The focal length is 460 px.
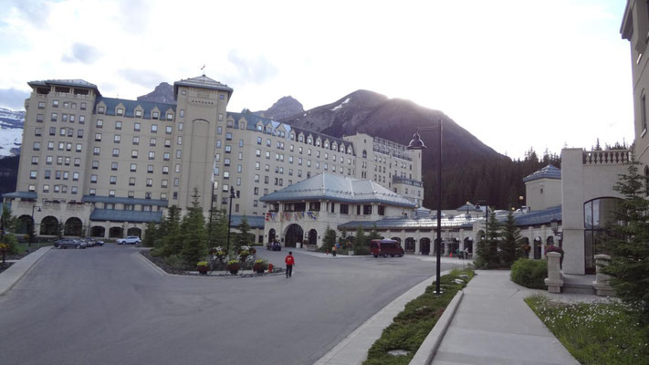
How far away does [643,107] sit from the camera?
20.0 metres

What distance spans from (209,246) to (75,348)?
29446 millimetres

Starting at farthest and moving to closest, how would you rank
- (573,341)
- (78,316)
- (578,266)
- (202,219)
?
(202,219)
(578,266)
(78,316)
(573,341)

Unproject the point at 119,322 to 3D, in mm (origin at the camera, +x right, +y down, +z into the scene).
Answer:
(-5905, 4028, 13359)

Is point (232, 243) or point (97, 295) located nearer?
point (97, 295)

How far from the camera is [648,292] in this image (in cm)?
958

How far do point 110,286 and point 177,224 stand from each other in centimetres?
2356

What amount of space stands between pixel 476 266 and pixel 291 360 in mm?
30574

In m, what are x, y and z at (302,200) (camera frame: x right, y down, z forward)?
(-3.71, 3.01, 78.69)

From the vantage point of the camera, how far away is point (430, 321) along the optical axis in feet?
42.7

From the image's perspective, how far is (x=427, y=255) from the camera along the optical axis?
2475 inches

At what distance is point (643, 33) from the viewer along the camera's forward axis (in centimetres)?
1831

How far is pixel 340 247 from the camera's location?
64.6 m

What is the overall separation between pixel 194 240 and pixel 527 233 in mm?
31673

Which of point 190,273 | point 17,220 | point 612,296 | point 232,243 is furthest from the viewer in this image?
point 17,220

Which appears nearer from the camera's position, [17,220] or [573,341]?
[573,341]

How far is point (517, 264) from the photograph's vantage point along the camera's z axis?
24906mm

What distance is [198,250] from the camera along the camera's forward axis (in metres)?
33.1

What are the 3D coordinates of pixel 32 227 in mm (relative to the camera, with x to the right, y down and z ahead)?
(-49855, 7712, 79312)

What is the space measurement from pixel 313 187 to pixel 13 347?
69142mm

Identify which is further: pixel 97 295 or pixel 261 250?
pixel 261 250

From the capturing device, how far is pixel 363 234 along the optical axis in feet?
212

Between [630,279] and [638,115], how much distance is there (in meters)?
13.8
